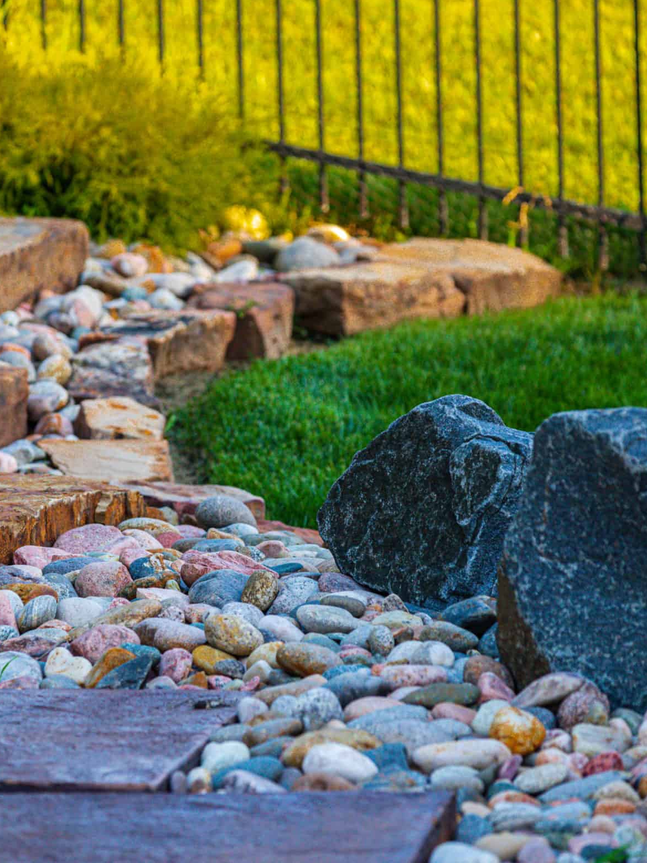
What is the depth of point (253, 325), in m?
10.859
